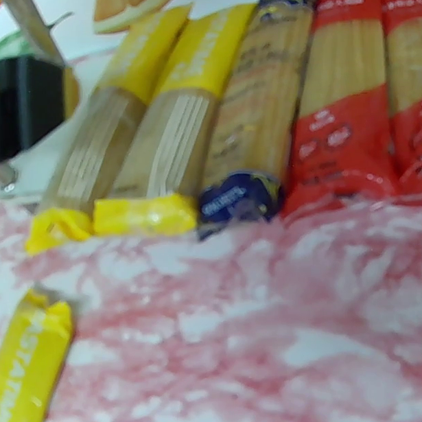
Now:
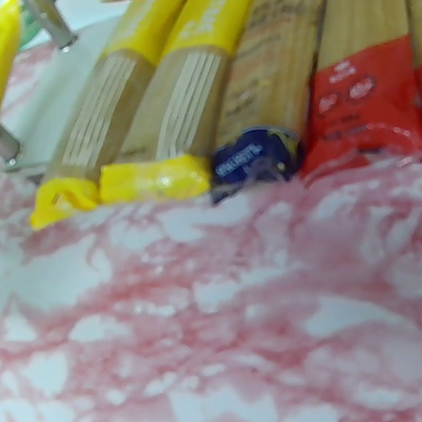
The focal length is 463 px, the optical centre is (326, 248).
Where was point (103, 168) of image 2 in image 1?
[97, 202]
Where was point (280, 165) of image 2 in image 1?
[262, 207]
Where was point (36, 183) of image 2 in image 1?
[30, 211]
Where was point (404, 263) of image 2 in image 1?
[377, 299]
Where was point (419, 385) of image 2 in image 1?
[390, 413]
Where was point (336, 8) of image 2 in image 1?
[319, 56]
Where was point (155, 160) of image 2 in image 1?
[146, 198]
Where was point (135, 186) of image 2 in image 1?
[127, 221]
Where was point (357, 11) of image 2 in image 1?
[338, 59]
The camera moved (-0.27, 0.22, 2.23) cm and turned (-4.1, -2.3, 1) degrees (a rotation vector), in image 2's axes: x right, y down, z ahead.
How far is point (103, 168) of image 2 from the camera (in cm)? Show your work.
Match in image 1: (97, 202)
Lens distortion: too large to triangulate
Estimated depth ≈ 29.3 cm
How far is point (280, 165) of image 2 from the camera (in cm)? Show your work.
Match in image 1: (262, 207)
Lens distortion: small
Without the rotation = (262, 207) rotated by (4.1, 2.3, -1) degrees = (279, 175)
Shift in y = 175 − 165 = 10 px
Pixels from centre = 175 − 248 = -73 px
Depth = (focal length × move down − pixels from centre × move ahead) / shift = (463 × 0.22 − (-73) × 2.23) / 10 = (101.86 − (-162.79)) / 10 = 264.65 / 10 = 26.5 cm
